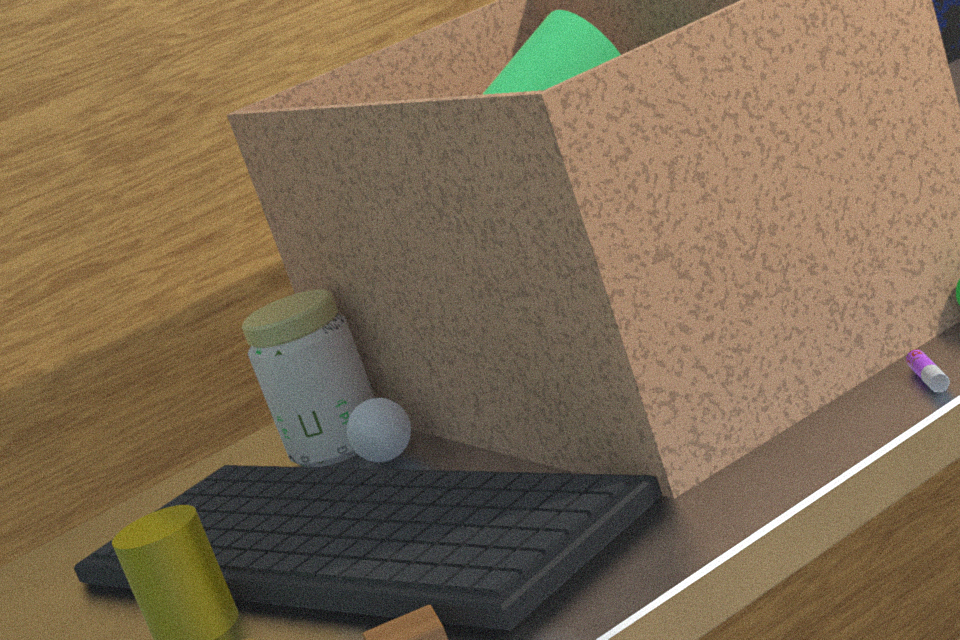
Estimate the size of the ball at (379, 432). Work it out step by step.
True span ~ 3.9 cm
Endpoints: (379, 398), (379, 461)
Span in the image = 461 - 398 = 63 px
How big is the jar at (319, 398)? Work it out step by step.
True span ~ 11.2 cm
Endpoints: (282, 298), (343, 460)
Span in the image = sqrt((343 - 282)**2 + (460 - 298)**2) = 173 px
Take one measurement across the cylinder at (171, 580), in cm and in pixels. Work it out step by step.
True span ~ 4.5 cm
Endpoints: (135, 595), (216, 562)
Span in the image = sqrt((216 - 135)**2 + (595 - 562)**2) = 87 px
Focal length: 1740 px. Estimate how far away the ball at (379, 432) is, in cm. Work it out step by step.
Depth = focal length * true span / span in the image = 1740 * 3.9 / 63 = 107.7 cm
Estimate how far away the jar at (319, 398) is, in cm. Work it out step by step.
Depth = focal length * true span / span in the image = 1740 * 11.2 / 173 = 112.6 cm
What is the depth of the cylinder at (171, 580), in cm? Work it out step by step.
Depth = focal length * true span / span in the image = 1740 * 4.5 / 87 = 90.0 cm
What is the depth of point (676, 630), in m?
0.80
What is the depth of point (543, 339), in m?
0.93
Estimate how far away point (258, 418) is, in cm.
147.6
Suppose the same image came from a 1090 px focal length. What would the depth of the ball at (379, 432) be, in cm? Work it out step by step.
Depth = focal length * true span / span in the image = 1090 * 3.9 / 63 = 67.5 cm
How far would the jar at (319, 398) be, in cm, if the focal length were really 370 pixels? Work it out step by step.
Depth = focal length * true span / span in the image = 370 * 11.2 / 173 = 24.0 cm
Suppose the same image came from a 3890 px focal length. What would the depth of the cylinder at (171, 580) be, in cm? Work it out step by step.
Depth = focal length * true span / span in the image = 3890 * 4.5 / 87 = 201.2 cm
